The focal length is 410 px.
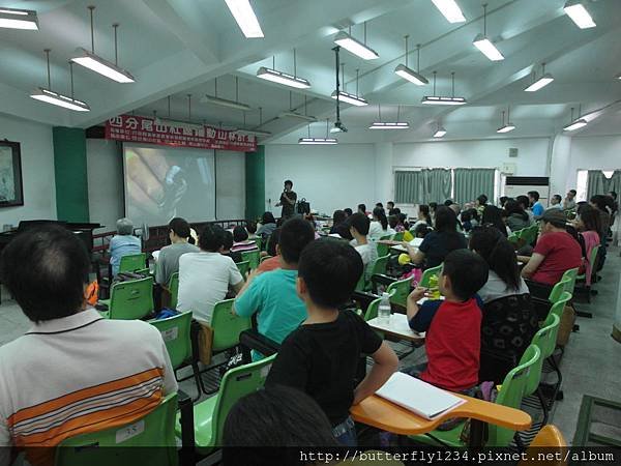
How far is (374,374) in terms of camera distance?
1.50 m

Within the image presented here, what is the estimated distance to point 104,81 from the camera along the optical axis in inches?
281

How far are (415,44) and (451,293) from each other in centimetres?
607

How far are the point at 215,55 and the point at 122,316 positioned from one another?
3.59m

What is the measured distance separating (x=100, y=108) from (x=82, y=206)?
200 cm

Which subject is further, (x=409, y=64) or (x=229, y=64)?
(x=409, y=64)

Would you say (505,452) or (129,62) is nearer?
(505,452)

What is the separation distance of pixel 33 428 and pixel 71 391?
0.41ft

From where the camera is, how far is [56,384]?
1126 millimetres

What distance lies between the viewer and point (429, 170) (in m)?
13.3

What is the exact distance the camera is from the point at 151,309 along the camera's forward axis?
12.4 ft

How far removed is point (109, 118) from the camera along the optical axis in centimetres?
761

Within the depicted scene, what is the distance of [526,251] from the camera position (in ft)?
18.7

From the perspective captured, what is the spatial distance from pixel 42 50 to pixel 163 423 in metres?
6.24

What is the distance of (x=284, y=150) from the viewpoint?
13.8 metres

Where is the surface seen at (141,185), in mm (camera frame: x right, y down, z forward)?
(-3833, -1067, 9375)

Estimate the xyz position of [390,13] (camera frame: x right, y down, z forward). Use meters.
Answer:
(1.10, -3.01, 5.70)

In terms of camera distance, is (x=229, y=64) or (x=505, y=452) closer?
(x=505, y=452)

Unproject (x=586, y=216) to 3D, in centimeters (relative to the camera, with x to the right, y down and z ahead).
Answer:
(395, -23, 593)

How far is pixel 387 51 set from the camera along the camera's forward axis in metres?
7.23

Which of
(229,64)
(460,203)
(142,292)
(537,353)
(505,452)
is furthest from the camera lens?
(460,203)

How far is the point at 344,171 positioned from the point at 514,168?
17.0ft

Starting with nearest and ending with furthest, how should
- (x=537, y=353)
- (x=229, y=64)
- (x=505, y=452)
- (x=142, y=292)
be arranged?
(x=537, y=353) → (x=505, y=452) → (x=142, y=292) → (x=229, y=64)
